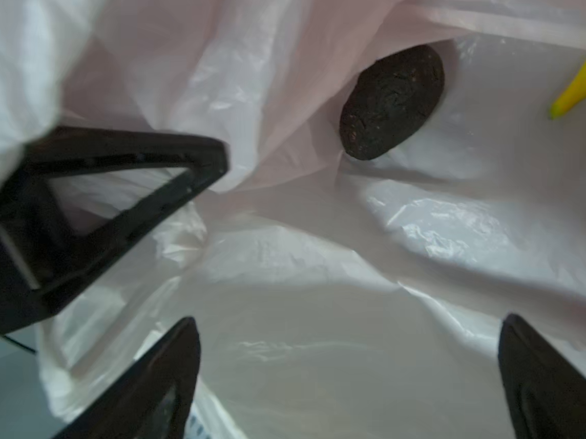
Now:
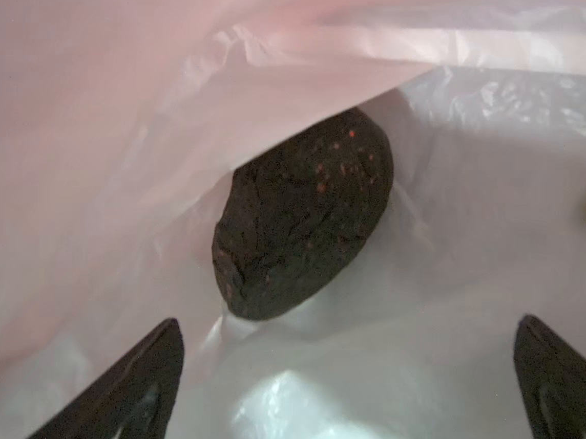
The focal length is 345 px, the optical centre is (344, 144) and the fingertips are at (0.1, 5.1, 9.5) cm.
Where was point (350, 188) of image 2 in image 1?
[427, 83]
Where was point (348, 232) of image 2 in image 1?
[421, 108]
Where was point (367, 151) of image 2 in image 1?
[436, 66]
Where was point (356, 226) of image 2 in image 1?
[425, 106]
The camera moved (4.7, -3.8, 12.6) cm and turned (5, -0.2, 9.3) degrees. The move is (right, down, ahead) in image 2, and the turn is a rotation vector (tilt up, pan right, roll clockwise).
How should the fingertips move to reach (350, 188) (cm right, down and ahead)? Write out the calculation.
Match in image 1: (427, 83)
Lens distortion: small, but non-square pixels can throw off triangulation
Depth by eye ≈ 13.8 cm
Right of the camera = (x − centre x) × depth ÷ focal length = (350 − 344) × 13.8 ÷ 345 = 0.2 cm
Down from the camera = (y − centre y) × depth ÷ focal length = (188 − 144) × 13.8 ÷ 345 = 1.8 cm
From the fingertips = (right, down, depth) − fingertips = (0.2, 1.8, 13.8) − (0.1, 5.1, 9.5) = (0.1, -3.3, 4.3) cm
Between the fingers? no
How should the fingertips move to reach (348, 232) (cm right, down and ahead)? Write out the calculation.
Match in image 1: (421, 108)
Lens distortion: small, but non-square pixels can throw off triangulation
Depth by eye ≈ 14.1 cm
Right of the camera ≈ 0.2 cm
Down from the camera ≈ 3.4 cm
From the fingertips = (right, down, depth) − fingertips = (0.2, 3.4, 14.1) − (0.1, 5.1, 9.5) = (0.1, -1.7, 4.6) cm
Between the fingers? no
